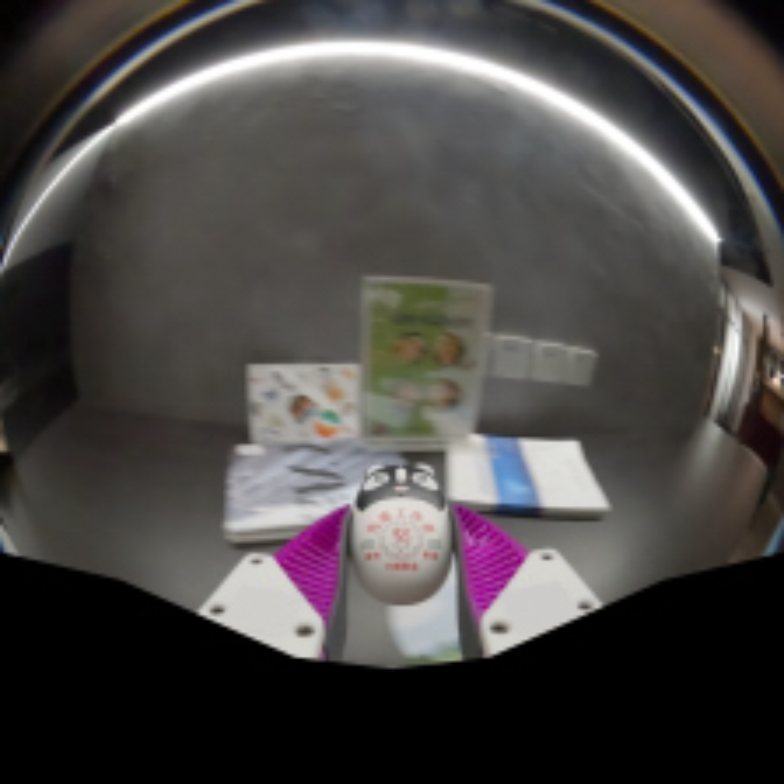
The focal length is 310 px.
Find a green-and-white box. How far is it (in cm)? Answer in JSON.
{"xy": [414, 355], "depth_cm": 52.3}
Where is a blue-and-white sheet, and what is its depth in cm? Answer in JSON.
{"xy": [526, 470], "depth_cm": 51.1}
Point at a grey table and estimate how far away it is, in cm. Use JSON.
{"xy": [141, 474], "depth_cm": 38.8}
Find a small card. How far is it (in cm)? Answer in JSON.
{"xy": [299, 397], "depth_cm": 56.4}
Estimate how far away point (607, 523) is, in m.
0.392
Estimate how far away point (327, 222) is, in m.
0.499
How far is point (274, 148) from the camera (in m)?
0.429
